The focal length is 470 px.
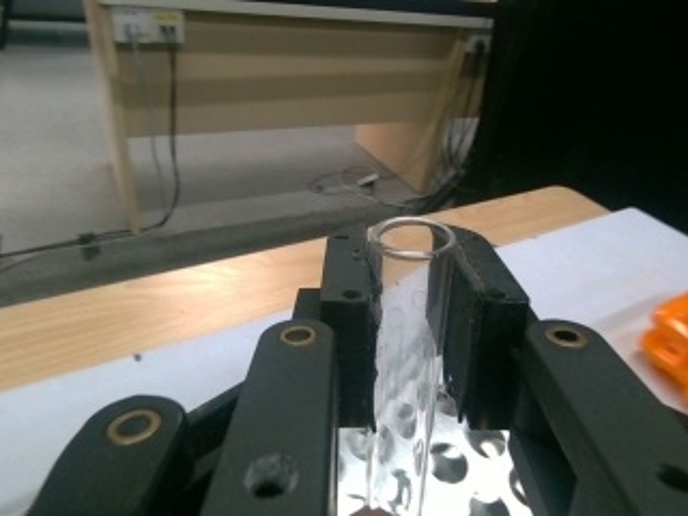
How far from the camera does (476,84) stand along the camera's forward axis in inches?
69.85

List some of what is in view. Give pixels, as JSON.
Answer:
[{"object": "clear glass test tube", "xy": [407, 345]}]

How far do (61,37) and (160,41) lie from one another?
2812 millimetres

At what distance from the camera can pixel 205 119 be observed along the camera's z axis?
1449 mm

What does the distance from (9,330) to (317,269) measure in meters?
0.240

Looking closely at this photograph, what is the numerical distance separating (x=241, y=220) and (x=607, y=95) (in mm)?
1207

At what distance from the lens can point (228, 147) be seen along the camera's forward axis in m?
2.200

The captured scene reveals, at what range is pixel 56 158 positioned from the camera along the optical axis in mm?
1933

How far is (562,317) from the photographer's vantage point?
0.394m

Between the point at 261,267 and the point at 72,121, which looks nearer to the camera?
the point at 261,267

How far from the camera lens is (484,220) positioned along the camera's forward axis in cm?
55.1

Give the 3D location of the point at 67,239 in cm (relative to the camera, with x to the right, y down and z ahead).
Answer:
(-88.5, -5.9, 150.8)

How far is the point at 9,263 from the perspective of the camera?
1.385 meters

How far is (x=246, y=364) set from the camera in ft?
1.025

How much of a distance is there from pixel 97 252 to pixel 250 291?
50.18 inches

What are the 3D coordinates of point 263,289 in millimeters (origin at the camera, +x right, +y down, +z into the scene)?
(-69, 27, 405)

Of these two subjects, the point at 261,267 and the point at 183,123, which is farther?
the point at 183,123

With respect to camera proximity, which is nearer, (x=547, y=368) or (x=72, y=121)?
(x=547, y=368)
